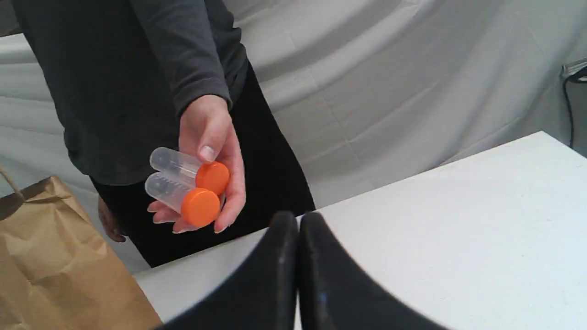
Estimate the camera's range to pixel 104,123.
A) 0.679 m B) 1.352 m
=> A
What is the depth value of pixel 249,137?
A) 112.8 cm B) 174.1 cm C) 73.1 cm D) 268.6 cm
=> C
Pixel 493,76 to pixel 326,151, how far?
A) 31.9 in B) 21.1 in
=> B
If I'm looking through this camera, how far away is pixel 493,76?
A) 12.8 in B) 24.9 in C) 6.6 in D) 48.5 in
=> D
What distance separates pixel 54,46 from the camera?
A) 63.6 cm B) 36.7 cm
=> A
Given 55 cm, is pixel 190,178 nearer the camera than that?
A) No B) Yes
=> B
